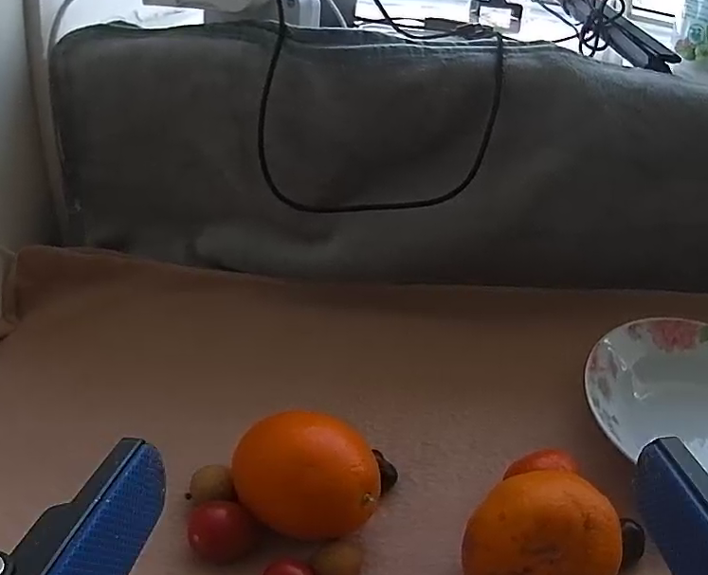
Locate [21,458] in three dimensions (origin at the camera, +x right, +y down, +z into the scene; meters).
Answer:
(-0.205, 0.105, 0.305)

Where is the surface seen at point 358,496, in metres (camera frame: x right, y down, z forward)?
(0.001, 0.098, 0.261)

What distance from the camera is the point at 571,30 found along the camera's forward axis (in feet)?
1.61

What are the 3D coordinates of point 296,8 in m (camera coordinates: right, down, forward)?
(-0.045, -0.202, 0.389)

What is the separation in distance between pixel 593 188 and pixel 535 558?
0.27 m

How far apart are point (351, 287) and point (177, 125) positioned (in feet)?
0.61

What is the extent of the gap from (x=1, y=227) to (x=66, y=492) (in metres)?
0.23

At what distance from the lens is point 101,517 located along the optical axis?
0.09 metres

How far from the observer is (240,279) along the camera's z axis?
0.46 meters

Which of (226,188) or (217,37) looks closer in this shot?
(217,37)

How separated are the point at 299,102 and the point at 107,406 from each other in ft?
0.78

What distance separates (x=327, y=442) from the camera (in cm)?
26.7

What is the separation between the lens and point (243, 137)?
1.344 feet

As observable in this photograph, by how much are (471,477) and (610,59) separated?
1.181 ft

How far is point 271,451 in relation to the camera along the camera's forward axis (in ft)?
0.87

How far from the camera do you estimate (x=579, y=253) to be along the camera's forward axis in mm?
422

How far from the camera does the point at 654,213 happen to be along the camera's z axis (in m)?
0.40

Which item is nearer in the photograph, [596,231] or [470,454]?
[470,454]

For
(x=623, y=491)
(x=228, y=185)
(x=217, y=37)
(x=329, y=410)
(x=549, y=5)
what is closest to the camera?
(x=623, y=491)

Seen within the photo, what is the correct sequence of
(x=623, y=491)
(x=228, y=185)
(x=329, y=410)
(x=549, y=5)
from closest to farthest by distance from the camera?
(x=623, y=491)
(x=329, y=410)
(x=228, y=185)
(x=549, y=5)

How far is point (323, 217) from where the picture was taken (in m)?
0.43

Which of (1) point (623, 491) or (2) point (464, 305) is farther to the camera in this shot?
(2) point (464, 305)

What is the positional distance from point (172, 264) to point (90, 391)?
135 millimetres
